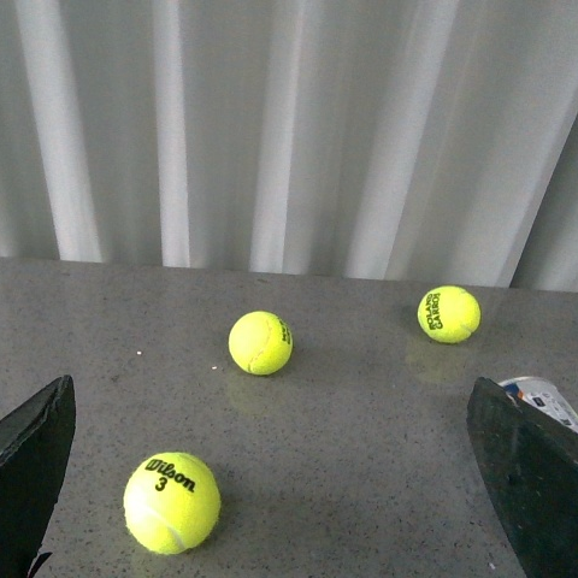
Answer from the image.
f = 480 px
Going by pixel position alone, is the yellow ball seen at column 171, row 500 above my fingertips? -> No
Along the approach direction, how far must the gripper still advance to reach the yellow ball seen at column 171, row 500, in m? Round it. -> 0.13 meters
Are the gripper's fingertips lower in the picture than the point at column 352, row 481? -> No
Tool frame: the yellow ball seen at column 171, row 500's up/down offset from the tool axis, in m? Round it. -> Down by 0.21 meters
